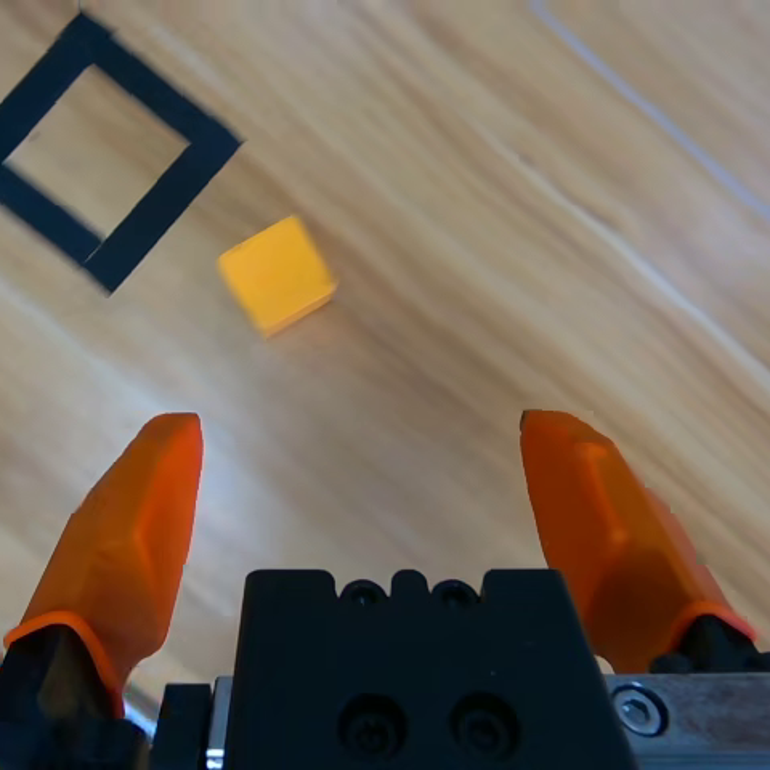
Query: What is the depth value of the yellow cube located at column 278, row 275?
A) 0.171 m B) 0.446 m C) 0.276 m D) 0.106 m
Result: C
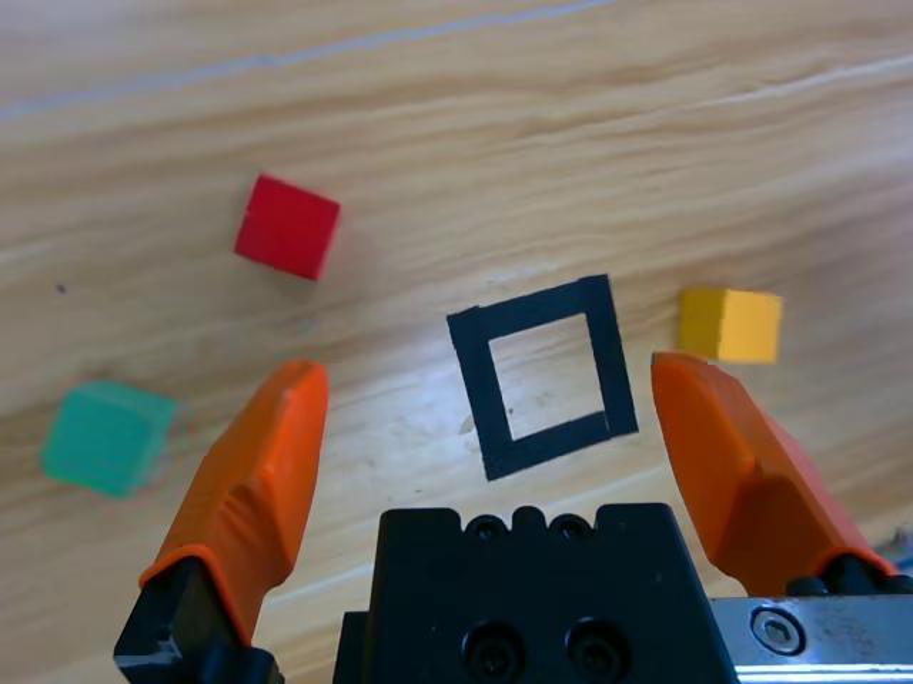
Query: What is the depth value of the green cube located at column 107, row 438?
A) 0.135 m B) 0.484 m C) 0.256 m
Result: C
